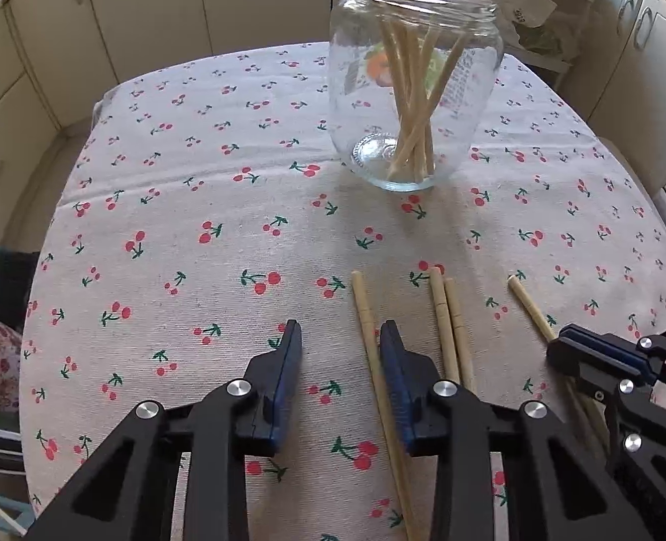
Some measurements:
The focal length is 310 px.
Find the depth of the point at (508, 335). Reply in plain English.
From where the picture was taken, the point at (508, 335) is about 5.2 in away.
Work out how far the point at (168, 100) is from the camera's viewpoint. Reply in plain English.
The camera is separated from the point at (168, 100) by 8.6 in.
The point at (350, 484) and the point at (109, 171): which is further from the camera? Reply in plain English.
Comparing the point at (350, 484) with the point at (109, 171), the object at greater depth is the point at (109, 171).
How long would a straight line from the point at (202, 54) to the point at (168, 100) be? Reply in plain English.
A string stretched from the point at (202, 54) to the point at (168, 100) would measure 30.6 in.
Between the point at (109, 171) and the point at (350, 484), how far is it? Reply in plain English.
The direct distance between the point at (350, 484) and the point at (109, 171) works out to 9.7 in.
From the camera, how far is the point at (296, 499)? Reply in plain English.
Along the camera's viewing axis, the point at (296, 499) is 3.9 in out.
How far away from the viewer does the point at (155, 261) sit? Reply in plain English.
The point at (155, 261) sits 5.8 in from the camera.
